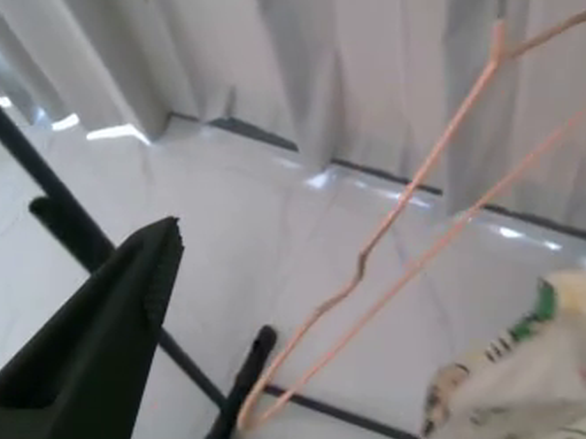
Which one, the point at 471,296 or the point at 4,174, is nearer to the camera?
the point at 471,296

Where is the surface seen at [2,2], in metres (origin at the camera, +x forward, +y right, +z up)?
(1.483, -0.701, 0.526)

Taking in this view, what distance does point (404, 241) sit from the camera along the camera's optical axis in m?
1.390

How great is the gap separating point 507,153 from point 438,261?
297 mm

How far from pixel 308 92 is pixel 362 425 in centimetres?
77.2

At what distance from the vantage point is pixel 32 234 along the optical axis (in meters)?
1.612

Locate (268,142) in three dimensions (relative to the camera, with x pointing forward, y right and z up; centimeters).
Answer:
(163.2, -6.6, 21.5)

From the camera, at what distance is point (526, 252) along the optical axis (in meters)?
1.310

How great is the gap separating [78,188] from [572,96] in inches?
51.53

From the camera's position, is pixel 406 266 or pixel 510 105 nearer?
pixel 510 105

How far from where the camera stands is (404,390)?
1186 millimetres

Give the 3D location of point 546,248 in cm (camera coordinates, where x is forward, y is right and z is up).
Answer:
(130.3, 60.0, -6.8)

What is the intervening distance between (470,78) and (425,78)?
12.2 cm

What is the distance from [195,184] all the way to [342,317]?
1.923 feet

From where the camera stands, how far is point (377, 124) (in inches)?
55.64

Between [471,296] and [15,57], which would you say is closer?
[471,296]

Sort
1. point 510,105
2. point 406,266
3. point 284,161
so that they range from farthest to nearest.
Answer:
point 284,161
point 406,266
point 510,105

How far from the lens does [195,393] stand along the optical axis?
1274mm

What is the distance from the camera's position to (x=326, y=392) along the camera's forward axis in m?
1.218

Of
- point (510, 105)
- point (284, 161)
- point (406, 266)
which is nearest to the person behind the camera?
point (510, 105)

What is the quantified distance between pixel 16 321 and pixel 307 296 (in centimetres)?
72.5

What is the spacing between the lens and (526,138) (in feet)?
3.946

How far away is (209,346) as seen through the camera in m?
1.335
